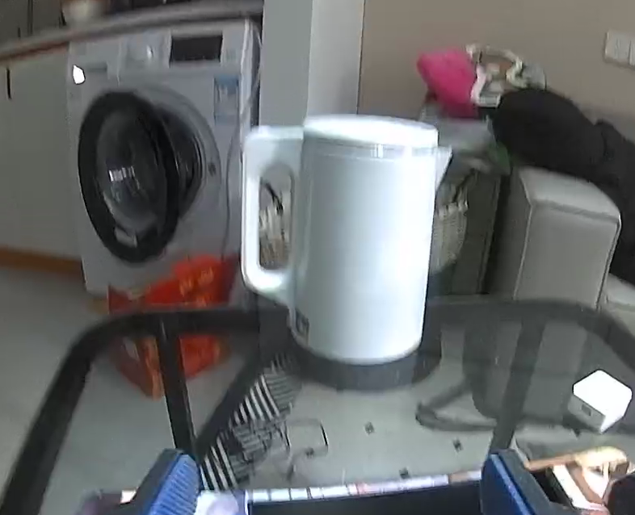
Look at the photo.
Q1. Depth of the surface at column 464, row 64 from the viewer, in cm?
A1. Its depth is about 130.5 cm.

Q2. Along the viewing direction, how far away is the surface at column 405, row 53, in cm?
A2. 154.4 cm or so.

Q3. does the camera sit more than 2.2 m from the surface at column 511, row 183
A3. no

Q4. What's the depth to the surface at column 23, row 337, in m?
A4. That's 1.314 m.

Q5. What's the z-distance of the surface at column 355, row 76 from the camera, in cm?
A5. I'd say 155.8 cm.

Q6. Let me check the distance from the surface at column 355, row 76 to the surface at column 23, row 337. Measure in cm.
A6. Roughly 132.8 cm in a straight line.

